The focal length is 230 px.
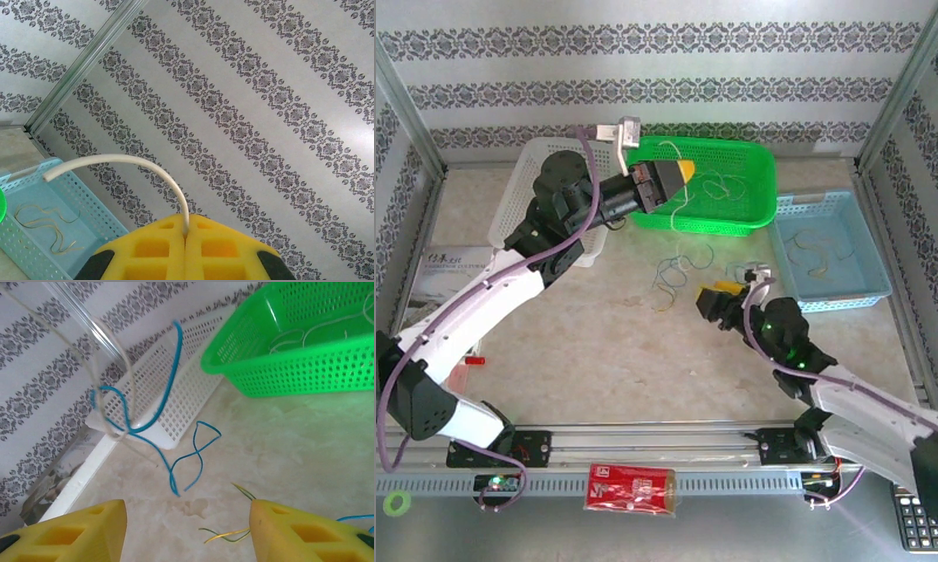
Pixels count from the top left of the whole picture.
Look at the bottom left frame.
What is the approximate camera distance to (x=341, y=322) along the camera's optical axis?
1.254ft

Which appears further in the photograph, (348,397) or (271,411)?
(271,411)

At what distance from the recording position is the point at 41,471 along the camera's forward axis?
2.236ft

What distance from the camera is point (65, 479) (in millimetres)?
530

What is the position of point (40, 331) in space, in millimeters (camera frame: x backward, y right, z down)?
(-700, -451, -287)

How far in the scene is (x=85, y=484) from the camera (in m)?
0.534

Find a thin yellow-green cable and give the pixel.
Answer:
(230, 534)

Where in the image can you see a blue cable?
(150, 424)

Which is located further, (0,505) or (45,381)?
(45,381)

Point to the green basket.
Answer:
[292, 346]

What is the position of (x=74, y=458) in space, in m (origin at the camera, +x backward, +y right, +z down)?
(-0.584, -0.288, 0.088)

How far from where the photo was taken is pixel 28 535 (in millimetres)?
64

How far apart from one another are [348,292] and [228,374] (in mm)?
250

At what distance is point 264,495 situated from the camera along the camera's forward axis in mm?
264

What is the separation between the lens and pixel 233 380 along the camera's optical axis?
0.363 m

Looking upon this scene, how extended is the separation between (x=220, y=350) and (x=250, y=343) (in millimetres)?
82

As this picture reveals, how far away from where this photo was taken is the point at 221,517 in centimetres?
27.7

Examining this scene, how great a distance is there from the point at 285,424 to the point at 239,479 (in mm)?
101

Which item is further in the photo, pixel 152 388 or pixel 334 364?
pixel 152 388

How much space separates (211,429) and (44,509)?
1.297 ft
